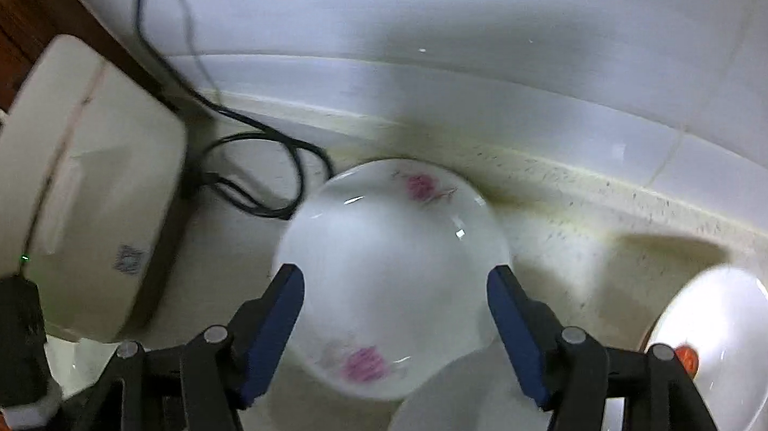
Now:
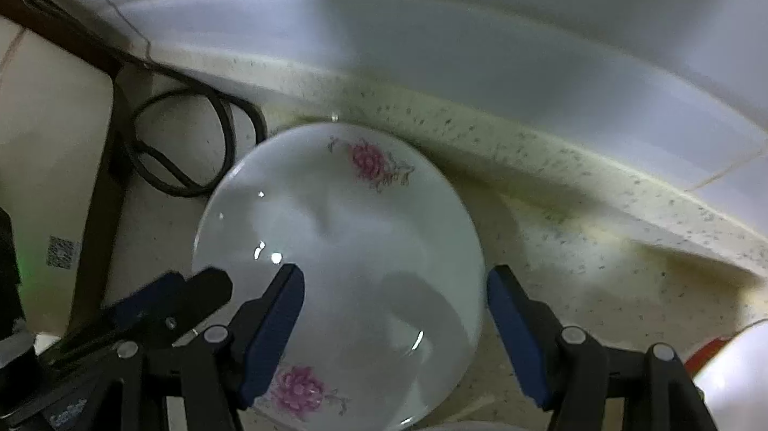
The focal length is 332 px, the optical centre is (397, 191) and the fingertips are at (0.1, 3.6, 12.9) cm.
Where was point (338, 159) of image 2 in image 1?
[396, 186]
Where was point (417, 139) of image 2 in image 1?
[460, 168]
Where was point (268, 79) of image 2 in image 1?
[341, 126]
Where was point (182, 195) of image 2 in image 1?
[262, 216]
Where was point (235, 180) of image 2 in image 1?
[310, 204]
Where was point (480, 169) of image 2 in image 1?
[503, 186]
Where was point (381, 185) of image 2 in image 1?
[429, 204]
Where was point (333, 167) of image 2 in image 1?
[392, 193]
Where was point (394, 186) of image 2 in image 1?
[439, 204]
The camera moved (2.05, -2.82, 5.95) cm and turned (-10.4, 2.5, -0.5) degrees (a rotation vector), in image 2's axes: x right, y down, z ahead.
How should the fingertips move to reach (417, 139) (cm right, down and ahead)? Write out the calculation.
In image 1: (460, 168)
Lens distortion: small
Corrected for the turn = (460, 168) rotated by (10.4, -2.5, 0.5) degrees = (447, 107)
Parallax in y = 107 − 139 = -32 px
Pixels from centre = 107 − 191 = -84 px
Depth = (focal length × move down − pixels from centre × move ahead) / parallax = (332 × (-2.82) − (-84) × 5.95) / (-32) = (-936.24 − (-499.8)) / (-32) = -436.44 / (-32) = 13.6 cm
Right of the camera = (x − centre x) × depth / focal length = (417 − 397) × 13.6 / 332 = 0.8 cm
Down from the camera = (y − centre y) × depth / focal length = (139 − 191) × 13.6 / 332 = -2.1 cm
From the fingertips = (right, down, depth) − fingertips = (0.8, -2.1, 13.6) − (0.1, 3.6, 12.9) = (0.7, -5.7, 0.7) cm
If I closed now, would that point be between the fingertips? no
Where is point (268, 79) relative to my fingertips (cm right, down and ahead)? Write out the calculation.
In image 1: (341, 126)
Lens distortion: too large to triangulate
Depth ≈ 14.6 cm
Right of the camera ≈ -6.3 cm
Down from the camera ≈ -5.4 cm
From the fingertips = (right, down, depth) − fingertips = (-6.3, -5.4, 14.6) − (0.1, 3.6, 12.9) = (-6.4, -9.0, 1.7) cm
If I closed now, would that point be between the fingertips? no
